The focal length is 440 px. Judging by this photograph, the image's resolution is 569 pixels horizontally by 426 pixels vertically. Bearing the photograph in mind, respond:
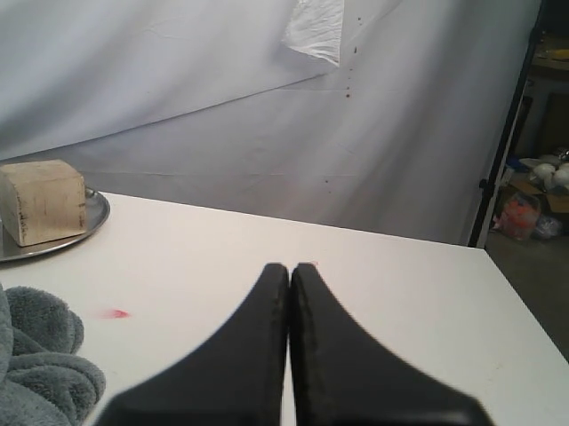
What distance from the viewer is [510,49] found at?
3.751 feet

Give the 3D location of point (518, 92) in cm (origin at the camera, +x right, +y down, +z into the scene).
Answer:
(61.8, -27.2, 116.5)

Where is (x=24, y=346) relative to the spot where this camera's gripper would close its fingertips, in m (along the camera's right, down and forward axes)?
(-0.217, 0.092, 0.247)

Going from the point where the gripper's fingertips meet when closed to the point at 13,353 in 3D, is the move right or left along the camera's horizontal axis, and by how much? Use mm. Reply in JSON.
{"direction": "left", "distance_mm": 221}

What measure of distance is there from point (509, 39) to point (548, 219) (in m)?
2.033

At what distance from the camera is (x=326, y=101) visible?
1186 mm

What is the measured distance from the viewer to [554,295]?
7.006 feet

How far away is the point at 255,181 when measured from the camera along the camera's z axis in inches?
49.46

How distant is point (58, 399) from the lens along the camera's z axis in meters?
0.323

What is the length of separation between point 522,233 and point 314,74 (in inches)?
85.10

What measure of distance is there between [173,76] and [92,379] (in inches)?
36.67

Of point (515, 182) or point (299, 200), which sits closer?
point (299, 200)

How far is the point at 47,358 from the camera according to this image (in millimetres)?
357

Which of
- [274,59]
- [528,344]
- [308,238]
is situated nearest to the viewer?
[528,344]

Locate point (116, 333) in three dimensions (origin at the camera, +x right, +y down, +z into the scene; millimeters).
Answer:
(-160, 132, 423)

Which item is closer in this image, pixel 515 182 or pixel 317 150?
pixel 317 150

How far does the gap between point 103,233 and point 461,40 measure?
3.266 ft

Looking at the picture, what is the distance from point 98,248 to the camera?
0.557 m

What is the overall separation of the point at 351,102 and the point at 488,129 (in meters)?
0.387

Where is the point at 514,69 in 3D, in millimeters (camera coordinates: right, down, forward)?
(604, -332, 1161)

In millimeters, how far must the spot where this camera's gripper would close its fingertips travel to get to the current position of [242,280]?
422

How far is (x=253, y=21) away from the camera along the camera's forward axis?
43.64 inches

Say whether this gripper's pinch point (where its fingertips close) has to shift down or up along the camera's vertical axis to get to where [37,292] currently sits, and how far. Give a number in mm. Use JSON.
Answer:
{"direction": "down", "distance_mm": 51}

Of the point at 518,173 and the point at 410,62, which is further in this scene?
the point at 518,173

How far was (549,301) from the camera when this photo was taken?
2077 millimetres

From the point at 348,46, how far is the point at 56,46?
740 millimetres

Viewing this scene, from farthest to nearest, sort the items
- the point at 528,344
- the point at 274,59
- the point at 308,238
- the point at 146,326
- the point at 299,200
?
the point at 299,200 > the point at 274,59 > the point at 308,238 > the point at 528,344 > the point at 146,326
